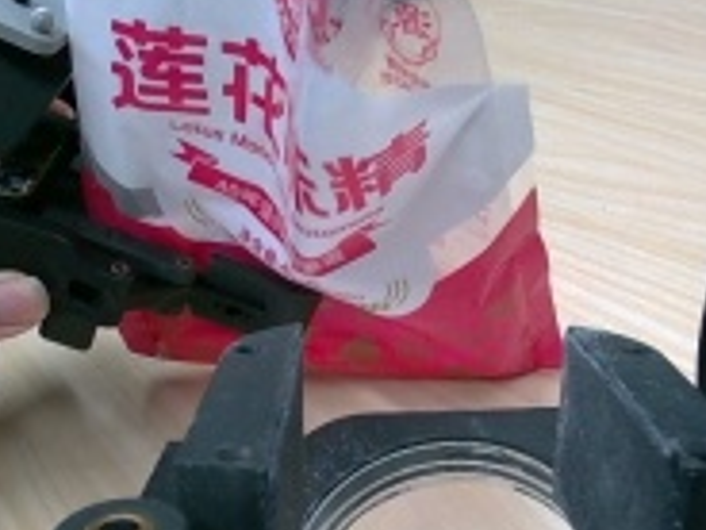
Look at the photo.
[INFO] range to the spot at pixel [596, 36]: 0.521 metres
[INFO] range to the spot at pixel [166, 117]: 0.222 metres
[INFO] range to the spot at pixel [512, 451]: 0.167 metres
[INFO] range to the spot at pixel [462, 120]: 0.207 metres
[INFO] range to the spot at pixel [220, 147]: 0.222 metres
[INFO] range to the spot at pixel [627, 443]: 0.082 metres
